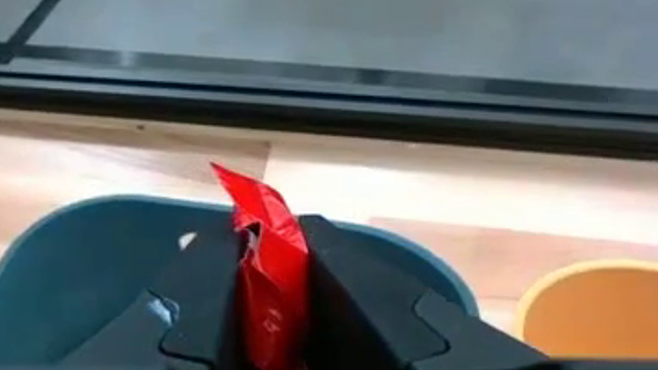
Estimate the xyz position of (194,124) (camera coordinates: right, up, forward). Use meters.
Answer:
(-0.078, 0.035, 0.337)

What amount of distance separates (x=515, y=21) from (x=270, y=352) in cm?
203.6

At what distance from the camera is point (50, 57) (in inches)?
68.20

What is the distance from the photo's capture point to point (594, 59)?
184.4 cm

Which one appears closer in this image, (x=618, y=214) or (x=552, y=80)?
(x=618, y=214)

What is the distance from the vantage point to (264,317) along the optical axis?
0.088 m

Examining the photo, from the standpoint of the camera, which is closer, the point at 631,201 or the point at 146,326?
the point at 146,326

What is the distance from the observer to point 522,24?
6.395ft

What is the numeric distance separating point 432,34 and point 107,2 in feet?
3.602

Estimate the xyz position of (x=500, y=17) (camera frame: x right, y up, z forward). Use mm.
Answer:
(530, 534, 1978)

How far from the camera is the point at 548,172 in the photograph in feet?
1.056

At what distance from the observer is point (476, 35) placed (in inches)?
75.00

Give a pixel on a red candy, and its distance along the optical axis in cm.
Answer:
[268,267], 8.9 cm

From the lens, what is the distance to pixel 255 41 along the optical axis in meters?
1.844

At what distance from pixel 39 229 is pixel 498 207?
21.1 centimetres

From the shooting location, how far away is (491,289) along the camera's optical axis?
274 millimetres

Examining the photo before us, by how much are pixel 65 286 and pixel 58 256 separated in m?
0.012

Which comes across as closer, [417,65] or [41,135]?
[41,135]
